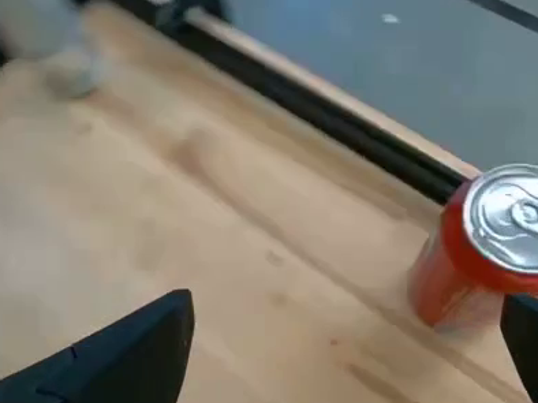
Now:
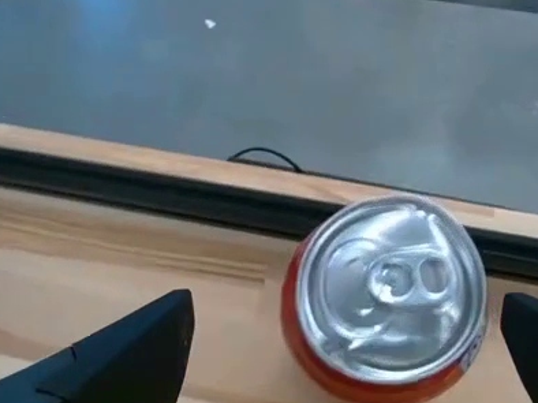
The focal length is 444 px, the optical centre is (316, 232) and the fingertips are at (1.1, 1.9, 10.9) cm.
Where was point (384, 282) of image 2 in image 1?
[523, 213]
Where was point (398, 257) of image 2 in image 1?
[535, 202]
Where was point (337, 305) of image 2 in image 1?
[490, 215]
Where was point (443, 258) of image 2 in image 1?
out of view
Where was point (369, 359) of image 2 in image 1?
[500, 253]
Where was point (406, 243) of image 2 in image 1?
out of view
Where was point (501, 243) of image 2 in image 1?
out of view
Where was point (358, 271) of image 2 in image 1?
[509, 201]
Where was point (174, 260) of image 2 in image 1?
[345, 181]
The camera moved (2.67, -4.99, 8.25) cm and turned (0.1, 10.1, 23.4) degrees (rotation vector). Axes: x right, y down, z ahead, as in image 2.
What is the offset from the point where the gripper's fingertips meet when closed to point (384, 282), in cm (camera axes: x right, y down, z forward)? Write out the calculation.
In image 1: (523, 213)
Lens distortion: small
Without the rotation = (523, 213) rotated by (-0.1, -10.1, -23.4) degrees = (414, 154)
Shift in y = 154 - 282 = -128 px
Pixels from centre = 154 - 232 = -78 px
Depth = (focal length × move down - pixels from centre × move ahead) / shift = (444 × (-4.99) - (-78) × 8.25) / (-128) = (-2215.56 - (-643.5)) / (-128) = -1572.06 / (-128) = 12.3 cm
Right of the camera = (x - centre x) × depth / focal length = (384 - 316) × 12.3 / 444 = 1.9 cm
Down from the camera = (y - centre y) × depth / focal length = (282 - 232) × 12.3 / 444 = 1.4 cm
Offset = (right, down, depth) - fingertips = (1.9, 1.4, 12.3) - (1.1, 1.9, 10.9) = (0.8, -0.5, 1.4) cm
Between the fingers? maybe
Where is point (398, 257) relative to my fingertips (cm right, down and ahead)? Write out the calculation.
In image 1: (535, 202)
Lens distortion: small
Without the rotation = (535, 202) rotated by (-0.1, -10.1, -23.4) degrees = (419, 141)
Shift in y = 141 - 257 = -116 px
Pixels from centre = 141 - 232 = -91 px
Depth = (focal length × move down - pixels from centre × move ahead) / shift = (444 × (-4.99) - (-91) × 8.25) / (-116) = (-2215.56 - (-750.75)) / (-116) = -1464.81 / (-116) = 12.6 cm
Right of the camera = (x - centre x) × depth / focal length = (398 - 316) × 12.6 / 444 = 2.3 cm
Down from the camera = (y - centre y) × depth / focal length = (257 - 232) × 12.6 / 444 = 0.7 cm
Offset = (right, down, depth) - fingertips = (2.3, 0.7, 12.6) - (1.1, 1.9, 10.9) = (1.2, -1.2, 1.7) cm
Between the fingers? no
